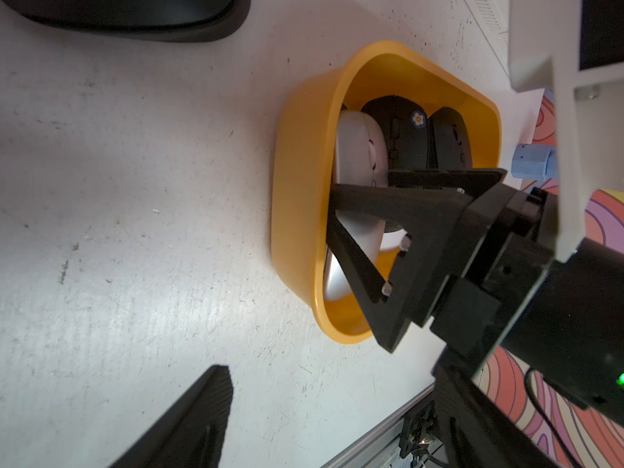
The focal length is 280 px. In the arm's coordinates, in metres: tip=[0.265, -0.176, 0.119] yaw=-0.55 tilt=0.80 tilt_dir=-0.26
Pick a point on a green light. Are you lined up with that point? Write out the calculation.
Green light: at (623, 379)
Where the gripper would land if lowered vertically: (205, 277)
Error right in the image ~ 0.083 m
Error up in the image ~ -0.008 m
Image right, in the arm's axes = (cos(yaw), sin(yaw)) = (cos(-0.55), sin(-0.55)) = (0.853, -0.523)
Image up, in the arm's axes = (-sin(yaw), cos(yaw)) = (0.523, 0.853)
Move = error right * image right + error up * image up = 0.083 * (0.853, -0.523) + (-0.008) * (0.523, 0.853) = (0.067, -0.050) m
Target = tip + move = (0.265, -0.176) + (0.067, -0.050) = (0.332, -0.226) m
Distance to move = sqrt(0.067**2 + (-0.050)**2) = 0.084 m
Lined up (within 0.02 m)? 0.084 >= 0.02, so no
